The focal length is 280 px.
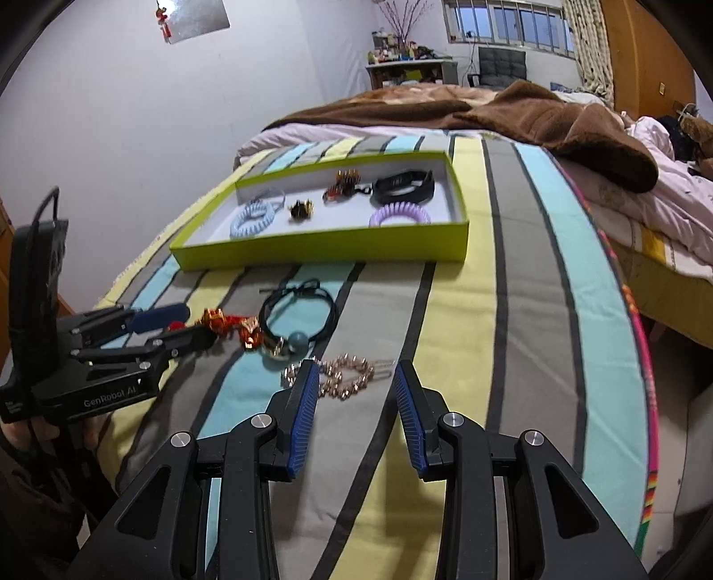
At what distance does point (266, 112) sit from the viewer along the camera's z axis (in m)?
1.318

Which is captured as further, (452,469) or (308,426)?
(308,426)

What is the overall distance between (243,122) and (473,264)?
160.0 cm

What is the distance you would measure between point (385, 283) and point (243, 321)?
101 mm

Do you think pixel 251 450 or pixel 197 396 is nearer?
pixel 251 450

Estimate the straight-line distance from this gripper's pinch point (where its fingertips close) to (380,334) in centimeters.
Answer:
3.8

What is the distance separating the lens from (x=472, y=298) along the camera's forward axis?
6.42 inches

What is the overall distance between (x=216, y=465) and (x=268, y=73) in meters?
1.884

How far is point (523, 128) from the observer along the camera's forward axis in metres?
0.459

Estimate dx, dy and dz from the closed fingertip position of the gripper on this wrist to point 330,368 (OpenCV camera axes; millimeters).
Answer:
(-14, 2, 21)

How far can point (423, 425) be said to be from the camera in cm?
7.5

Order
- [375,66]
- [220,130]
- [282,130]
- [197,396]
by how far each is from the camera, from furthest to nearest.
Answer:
[375,66] → [220,130] → [282,130] → [197,396]

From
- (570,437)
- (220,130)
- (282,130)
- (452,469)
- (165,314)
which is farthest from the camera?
(220,130)

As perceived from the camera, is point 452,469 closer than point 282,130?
Yes

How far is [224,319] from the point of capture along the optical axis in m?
0.166

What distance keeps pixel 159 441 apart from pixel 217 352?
7.8 centimetres

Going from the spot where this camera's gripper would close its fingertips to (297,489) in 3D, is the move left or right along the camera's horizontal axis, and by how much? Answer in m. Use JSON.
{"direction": "left", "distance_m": 0.028}

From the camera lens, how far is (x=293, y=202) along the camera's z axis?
0.297 metres

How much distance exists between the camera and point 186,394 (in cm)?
15.1

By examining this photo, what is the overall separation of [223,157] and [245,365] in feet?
4.889

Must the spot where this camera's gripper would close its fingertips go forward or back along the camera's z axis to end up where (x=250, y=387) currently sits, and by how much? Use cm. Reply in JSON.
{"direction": "forward", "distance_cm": 1.9}

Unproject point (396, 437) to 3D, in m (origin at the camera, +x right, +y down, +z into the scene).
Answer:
(0.020, 0.065, 0.117)

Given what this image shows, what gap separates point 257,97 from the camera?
1.218 metres

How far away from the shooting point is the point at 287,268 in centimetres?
21.9

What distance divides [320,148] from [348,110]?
1.332 feet

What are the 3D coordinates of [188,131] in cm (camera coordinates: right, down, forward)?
(-83.0, -84.0, 99.5)

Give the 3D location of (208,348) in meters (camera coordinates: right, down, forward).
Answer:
(-0.103, 0.035, 0.173)
